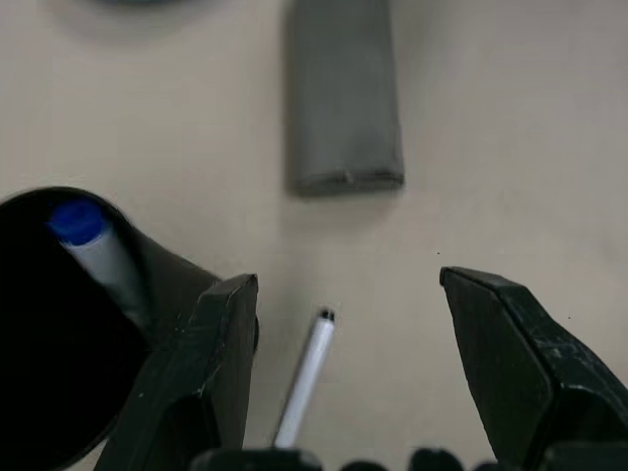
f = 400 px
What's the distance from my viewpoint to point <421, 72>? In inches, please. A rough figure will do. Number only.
9
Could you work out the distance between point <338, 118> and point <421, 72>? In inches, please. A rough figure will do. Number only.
2
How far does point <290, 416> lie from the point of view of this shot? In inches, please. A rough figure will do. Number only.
8
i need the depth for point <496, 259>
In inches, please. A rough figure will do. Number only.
8
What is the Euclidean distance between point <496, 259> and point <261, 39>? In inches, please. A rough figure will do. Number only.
7
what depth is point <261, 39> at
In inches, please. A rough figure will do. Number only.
10
